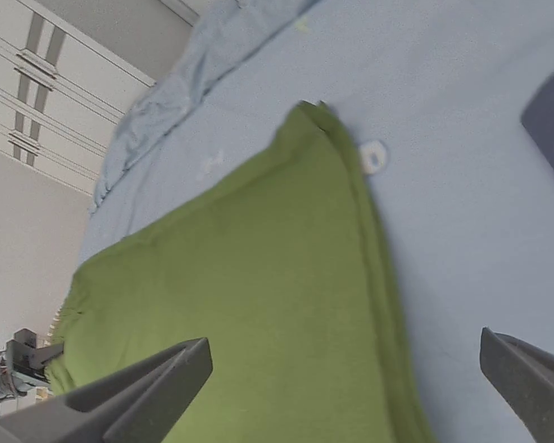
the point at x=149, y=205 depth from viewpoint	52.5 cm
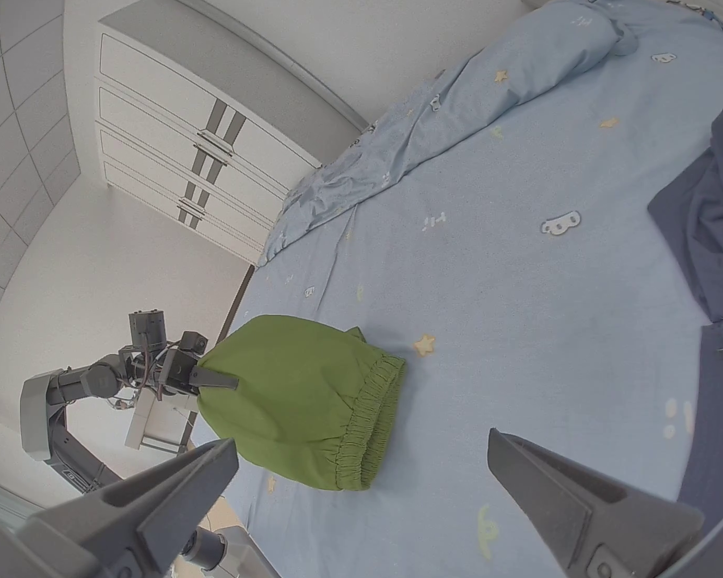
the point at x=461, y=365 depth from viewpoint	30.6 cm
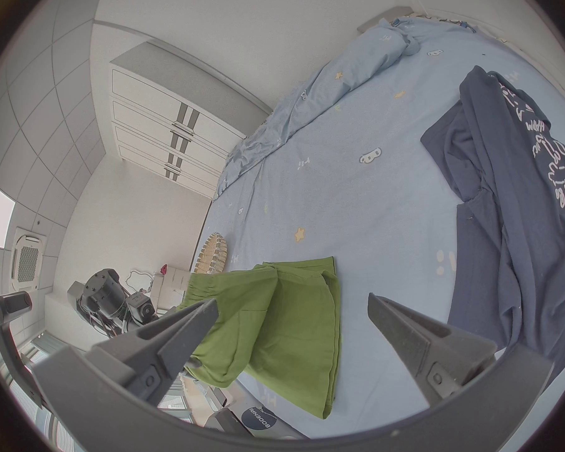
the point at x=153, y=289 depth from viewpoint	252.7 cm
